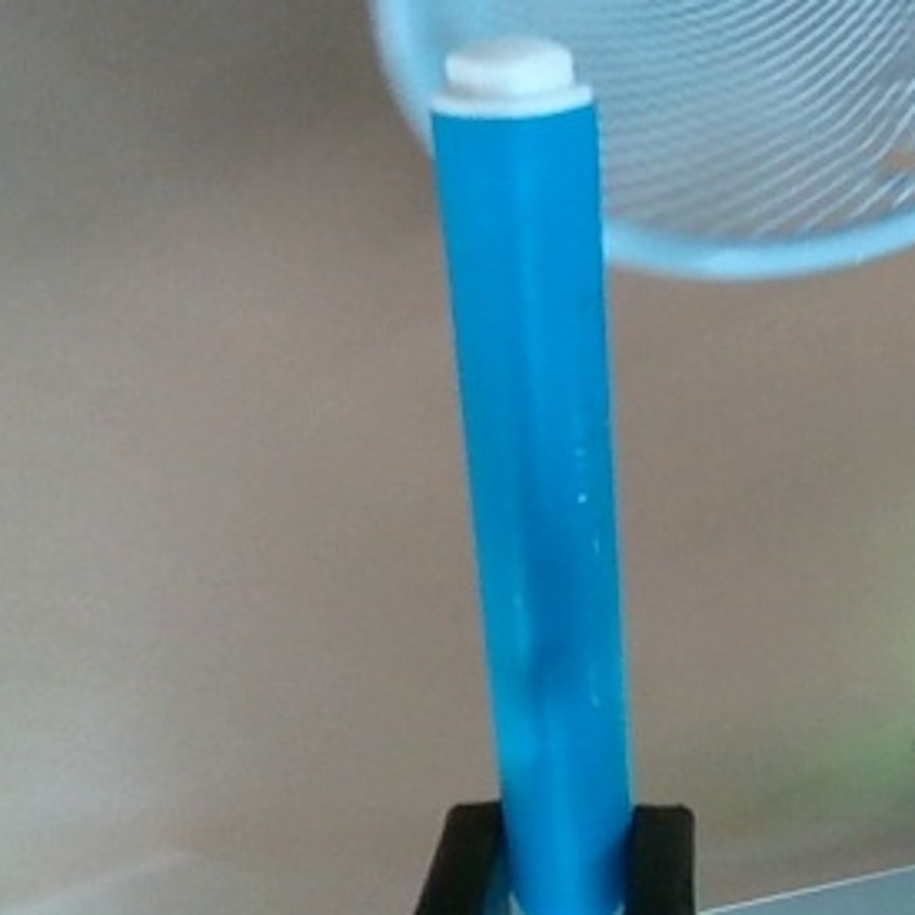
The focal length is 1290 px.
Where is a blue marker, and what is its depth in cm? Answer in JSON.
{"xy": [517, 134], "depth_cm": 11.1}
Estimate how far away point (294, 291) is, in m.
0.325
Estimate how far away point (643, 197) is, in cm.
17.9
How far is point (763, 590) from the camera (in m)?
0.473
